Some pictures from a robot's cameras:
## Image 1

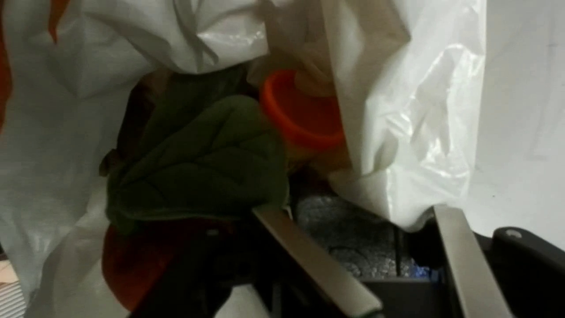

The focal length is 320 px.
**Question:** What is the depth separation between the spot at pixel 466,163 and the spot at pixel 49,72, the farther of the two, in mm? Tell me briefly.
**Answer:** My estimate is 67mm.

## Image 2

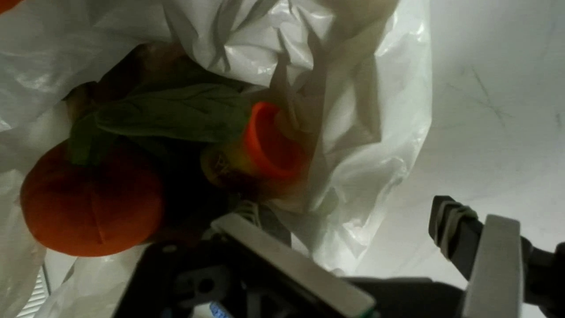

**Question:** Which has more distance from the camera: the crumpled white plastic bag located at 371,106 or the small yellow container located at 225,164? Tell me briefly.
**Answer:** The small yellow container is the more distant one.

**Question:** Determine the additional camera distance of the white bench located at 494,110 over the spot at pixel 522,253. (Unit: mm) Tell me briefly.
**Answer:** Something like 63mm.

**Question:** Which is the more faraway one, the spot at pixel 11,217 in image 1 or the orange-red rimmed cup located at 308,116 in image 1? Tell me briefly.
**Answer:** The spot at pixel 11,217 in image 1.

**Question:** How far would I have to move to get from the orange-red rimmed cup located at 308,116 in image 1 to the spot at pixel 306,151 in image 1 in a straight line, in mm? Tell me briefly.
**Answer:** approx 17mm

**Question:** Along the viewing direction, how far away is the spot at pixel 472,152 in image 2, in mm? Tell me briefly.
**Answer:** 174mm or so.

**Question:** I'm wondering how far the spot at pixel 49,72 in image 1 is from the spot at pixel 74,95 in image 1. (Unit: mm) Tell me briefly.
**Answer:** Roughly 17mm.

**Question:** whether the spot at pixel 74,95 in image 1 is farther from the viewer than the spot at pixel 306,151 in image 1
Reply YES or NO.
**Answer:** YES

